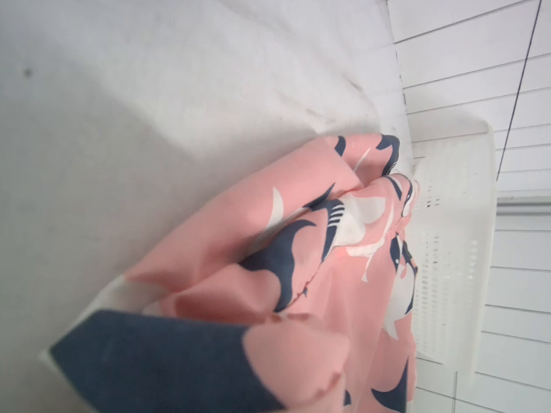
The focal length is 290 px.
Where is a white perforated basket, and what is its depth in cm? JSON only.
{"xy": [449, 234], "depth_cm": 39.1}
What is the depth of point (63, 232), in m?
0.063
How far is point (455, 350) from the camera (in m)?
0.470
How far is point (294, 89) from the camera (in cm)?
14.4
